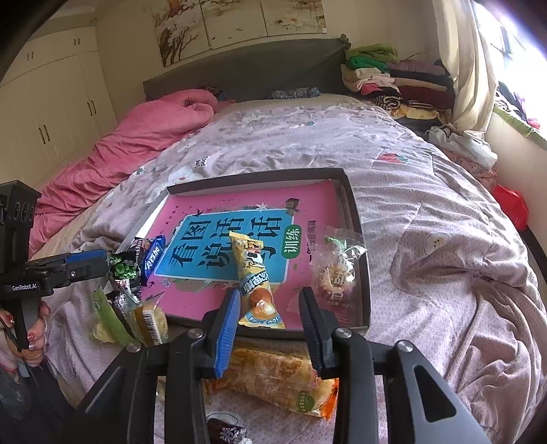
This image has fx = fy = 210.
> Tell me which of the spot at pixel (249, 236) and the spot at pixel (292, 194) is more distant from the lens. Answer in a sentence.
When the spot at pixel (249, 236) and the spot at pixel (292, 194) are compared by camera distance, the farther is the spot at pixel (292, 194).
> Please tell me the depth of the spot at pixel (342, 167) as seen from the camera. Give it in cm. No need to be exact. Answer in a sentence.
Measured from the camera, the spot at pixel (342, 167) is 35 centimetres away.
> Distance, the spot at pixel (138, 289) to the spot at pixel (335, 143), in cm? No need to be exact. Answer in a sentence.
Between the spot at pixel (138, 289) and the spot at pixel (335, 143), the distance is 50 centimetres.
